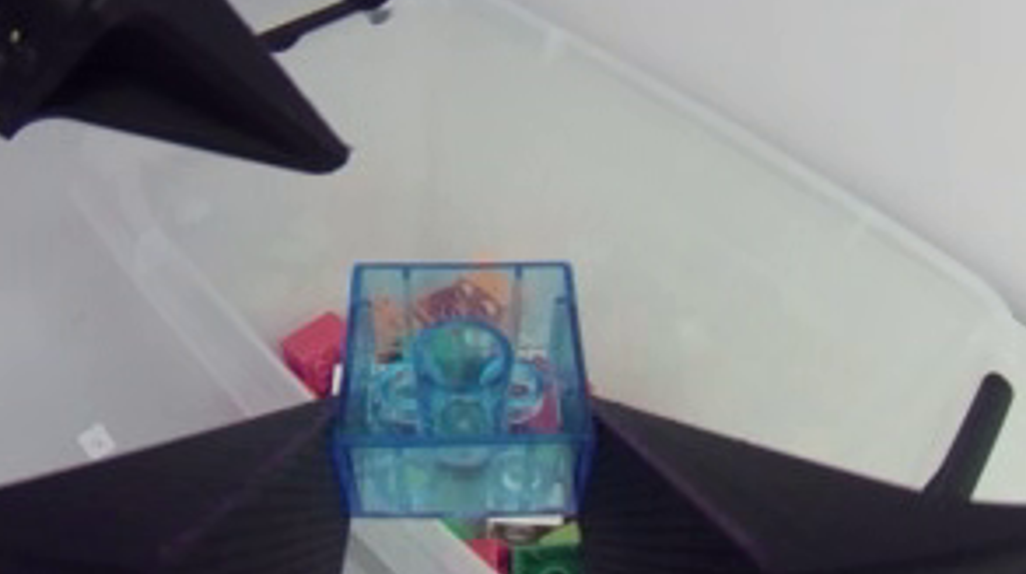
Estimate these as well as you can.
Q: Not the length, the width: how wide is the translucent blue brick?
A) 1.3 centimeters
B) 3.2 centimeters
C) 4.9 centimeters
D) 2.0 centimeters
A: B) 3.2 centimeters
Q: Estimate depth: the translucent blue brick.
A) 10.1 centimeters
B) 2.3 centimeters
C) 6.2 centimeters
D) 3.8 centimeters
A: A) 10.1 centimeters
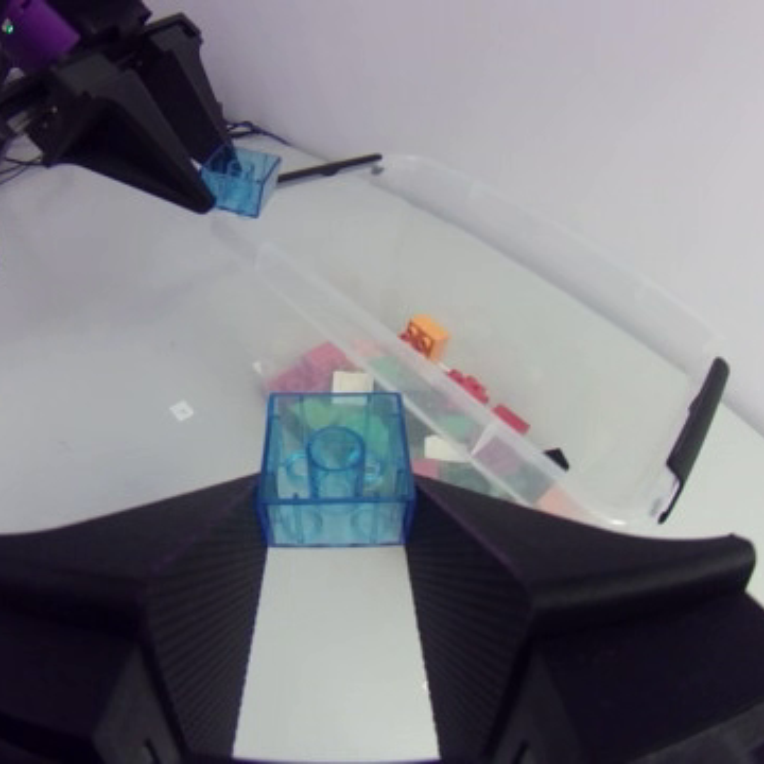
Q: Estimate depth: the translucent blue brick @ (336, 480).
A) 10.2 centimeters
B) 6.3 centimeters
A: A) 10.2 centimeters
